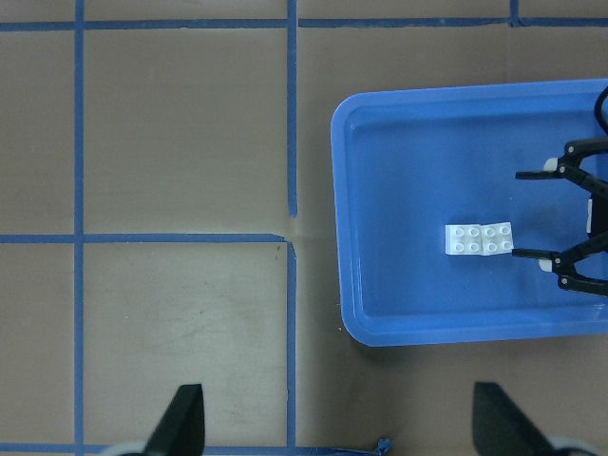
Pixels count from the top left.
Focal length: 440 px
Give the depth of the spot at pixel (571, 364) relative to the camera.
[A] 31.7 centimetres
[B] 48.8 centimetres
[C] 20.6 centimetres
B
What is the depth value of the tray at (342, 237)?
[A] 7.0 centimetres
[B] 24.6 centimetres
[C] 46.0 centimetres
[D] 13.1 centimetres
C
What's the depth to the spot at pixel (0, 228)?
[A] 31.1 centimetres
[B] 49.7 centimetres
B
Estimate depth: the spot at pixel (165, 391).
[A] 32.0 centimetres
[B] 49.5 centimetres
B
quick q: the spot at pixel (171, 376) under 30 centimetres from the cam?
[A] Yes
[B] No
B
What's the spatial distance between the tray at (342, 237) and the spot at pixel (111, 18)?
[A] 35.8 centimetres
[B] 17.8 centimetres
A
